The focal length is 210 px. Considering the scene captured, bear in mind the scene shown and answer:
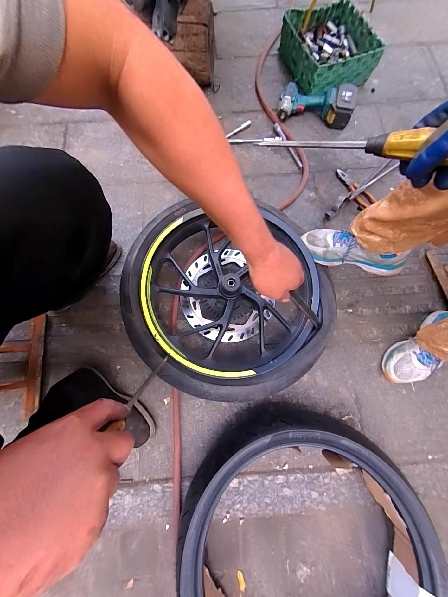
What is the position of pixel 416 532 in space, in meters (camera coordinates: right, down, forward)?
(0.392, 0.478, 0.433)

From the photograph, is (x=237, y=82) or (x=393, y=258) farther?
(x=237, y=82)

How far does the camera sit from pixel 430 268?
684mm

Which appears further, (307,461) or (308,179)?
(308,179)

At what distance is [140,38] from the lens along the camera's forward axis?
7.07 inches

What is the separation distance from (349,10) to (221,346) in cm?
144.2

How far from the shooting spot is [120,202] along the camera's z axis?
2.457ft

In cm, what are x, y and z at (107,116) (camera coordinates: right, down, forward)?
(-44.8, -70.2, 82.0)

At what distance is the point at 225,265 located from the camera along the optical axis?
67.5 centimetres

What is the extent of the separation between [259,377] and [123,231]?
2.066ft

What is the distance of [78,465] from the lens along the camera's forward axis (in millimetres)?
157

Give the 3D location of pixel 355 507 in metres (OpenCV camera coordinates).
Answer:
(0.338, 0.535, 0.545)

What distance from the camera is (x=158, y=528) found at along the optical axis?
0.538 m

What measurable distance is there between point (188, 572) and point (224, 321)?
499mm

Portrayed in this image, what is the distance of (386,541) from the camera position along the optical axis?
20.31 inches

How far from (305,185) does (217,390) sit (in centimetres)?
73.8

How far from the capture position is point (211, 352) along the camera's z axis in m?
0.537

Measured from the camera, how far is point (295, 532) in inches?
21.01

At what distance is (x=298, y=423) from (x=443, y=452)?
0.446 meters

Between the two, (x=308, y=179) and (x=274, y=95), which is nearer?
(x=308, y=179)

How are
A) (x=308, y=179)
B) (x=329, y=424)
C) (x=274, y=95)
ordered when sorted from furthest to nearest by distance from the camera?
(x=274, y=95) > (x=308, y=179) > (x=329, y=424)

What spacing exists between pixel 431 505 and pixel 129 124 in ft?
3.287

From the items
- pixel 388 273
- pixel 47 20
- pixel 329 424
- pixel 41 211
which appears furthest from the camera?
pixel 388 273
